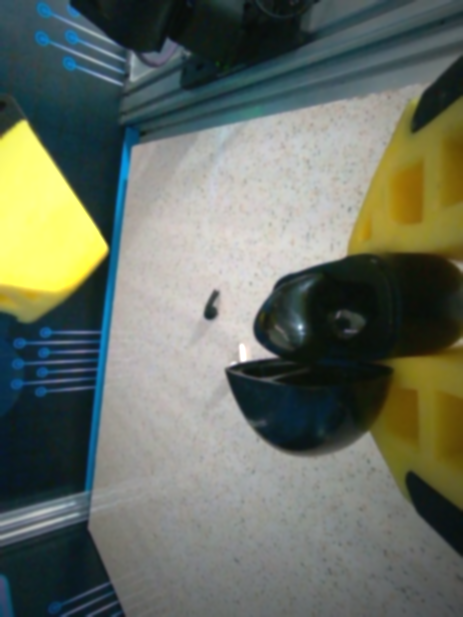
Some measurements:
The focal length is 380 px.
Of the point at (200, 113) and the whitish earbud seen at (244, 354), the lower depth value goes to the whitish earbud seen at (244, 354).
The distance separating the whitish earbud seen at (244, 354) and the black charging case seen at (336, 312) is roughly 0.286m.
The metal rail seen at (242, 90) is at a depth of 0.388m.
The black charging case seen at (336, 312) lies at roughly 0.073m from the camera.
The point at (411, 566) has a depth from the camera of 0.230m.
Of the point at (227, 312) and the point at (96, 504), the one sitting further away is the point at (96, 504).
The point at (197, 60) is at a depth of 0.423m.
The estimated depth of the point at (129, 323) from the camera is 0.581m.
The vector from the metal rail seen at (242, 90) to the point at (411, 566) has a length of 0.430m.
